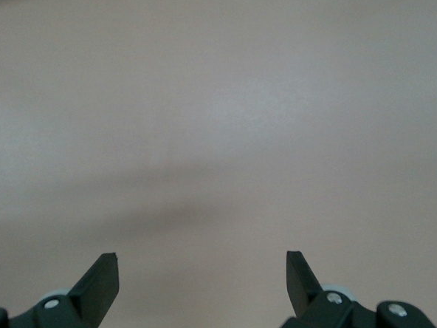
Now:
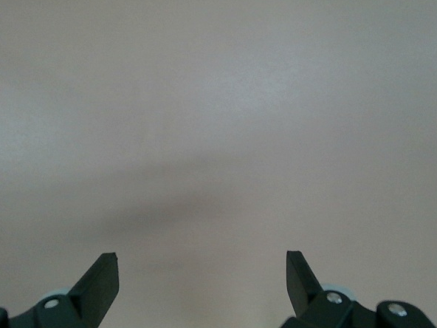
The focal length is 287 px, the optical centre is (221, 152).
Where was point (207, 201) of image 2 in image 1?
[210, 235]
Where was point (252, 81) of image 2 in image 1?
[262, 111]
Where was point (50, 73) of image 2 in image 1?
[50, 94]
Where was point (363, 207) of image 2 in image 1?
[376, 248]
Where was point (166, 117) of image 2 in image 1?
[170, 145]
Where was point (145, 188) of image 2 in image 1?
[144, 219]
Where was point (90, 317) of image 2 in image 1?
on the gripper
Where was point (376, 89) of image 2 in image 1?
[391, 124]
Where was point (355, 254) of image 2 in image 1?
[366, 298]
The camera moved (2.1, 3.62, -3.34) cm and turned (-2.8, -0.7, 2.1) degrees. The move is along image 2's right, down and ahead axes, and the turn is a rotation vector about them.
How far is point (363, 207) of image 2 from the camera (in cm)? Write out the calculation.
Match in image 1: (376, 248)
Lens distortion: small
With the camera's turn undone = (376, 248) rotated by (2.8, 0.7, -2.1) degrees = (381, 228)
Parallax in y = 228 − 207 = 21 px
Pixels from centre = 228 − 152 = 76 px
Depth = (focal length × move down − pixels from centre × move ahead) ÷ parallax = (287 × 3.62 − 76 × (-3.34)) ÷ 21 = (1038.94 − (-253.84)) ÷ 21 = 1292.78 ÷ 21 = 61.6 cm
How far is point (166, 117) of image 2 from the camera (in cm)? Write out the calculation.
Match in image 1: (170, 145)
Lens distortion: small
With the camera's turn undone = (170, 145) rotated by (2.8, 0.7, -2.1) degrees = (173, 133)
Parallax in y = 133 − 117 = 16 px
Pixels from centre = 133 − 152 = -19 px
Depth = (focal length × move down − pixels from centre × move ahead) ÷ parallax = (287 × 3.62 − (-19) × (-3.34)) ÷ 16 = (1038.94 − 63.46) ÷ 16 = 975.48 ÷ 16 = 61.0 cm
